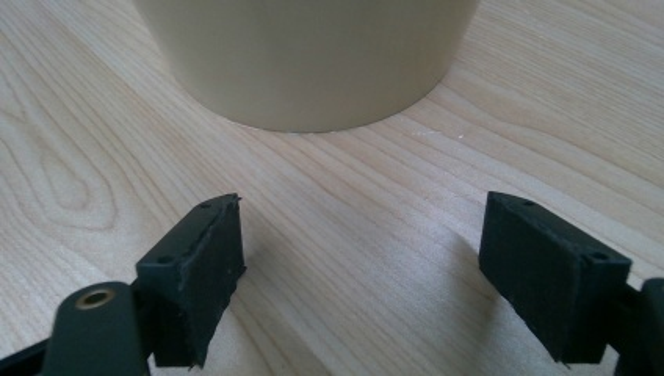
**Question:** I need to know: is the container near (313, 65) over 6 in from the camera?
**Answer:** No.

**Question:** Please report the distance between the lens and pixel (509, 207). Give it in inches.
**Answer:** 3.1 in.

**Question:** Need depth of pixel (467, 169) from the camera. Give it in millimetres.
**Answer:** 119 mm.

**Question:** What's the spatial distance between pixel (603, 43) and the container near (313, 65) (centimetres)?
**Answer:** 14.1 cm.

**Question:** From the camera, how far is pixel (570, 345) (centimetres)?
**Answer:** 6.4 cm.

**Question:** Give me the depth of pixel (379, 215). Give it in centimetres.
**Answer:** 11.1 cm.

